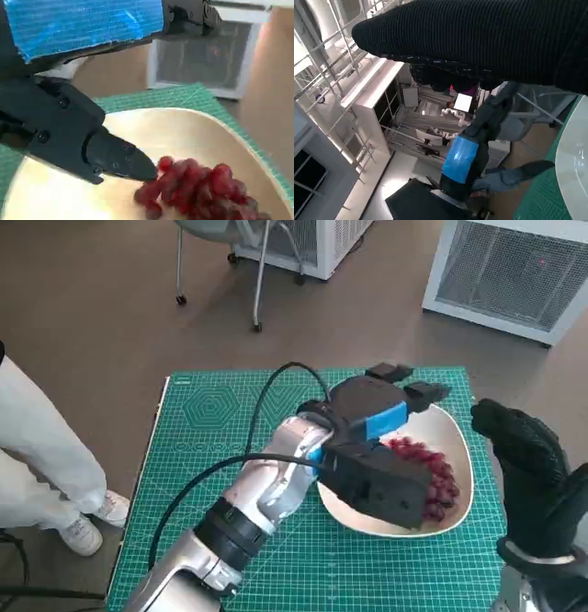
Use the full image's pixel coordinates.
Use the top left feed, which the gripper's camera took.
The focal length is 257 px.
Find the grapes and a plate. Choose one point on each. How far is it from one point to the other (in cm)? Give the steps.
Grapes: pixel (202, 196), depth: about 24.6 cm
Plate: pixel (55, 202), depth: about 24.7 cm
Difference across the image: about 14.2 cm
Depth difference = 24.7 - 24.6 = 0.1 cm
Distance = sqrt(difference across the image^2 + depth difference^2) = sqrt(14.2^2 + 0.1^2) = 14.2 cm
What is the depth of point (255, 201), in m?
0.24
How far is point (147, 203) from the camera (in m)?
0.26
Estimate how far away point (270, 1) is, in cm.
112.3
